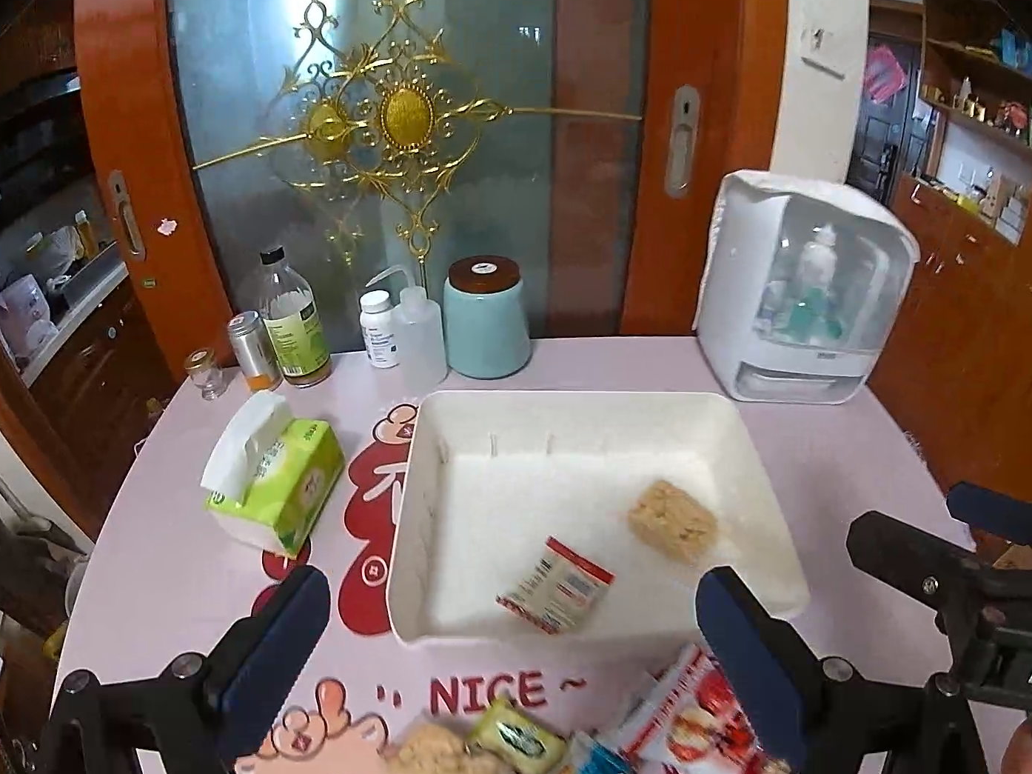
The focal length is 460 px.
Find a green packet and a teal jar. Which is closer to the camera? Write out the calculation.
Green packet: pixel (298, 471), depth ≈ 39.9 cm
Teal jar: pixel (488, 344), depth ≈ 54.7 cm
Depths: 39.9 < 54.7
Closer to the camera: green packet
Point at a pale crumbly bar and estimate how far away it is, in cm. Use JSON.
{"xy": [668, 521], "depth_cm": 40.0}
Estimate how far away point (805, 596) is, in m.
0.277
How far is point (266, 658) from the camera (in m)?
0.074
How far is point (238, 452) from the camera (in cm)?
36.3
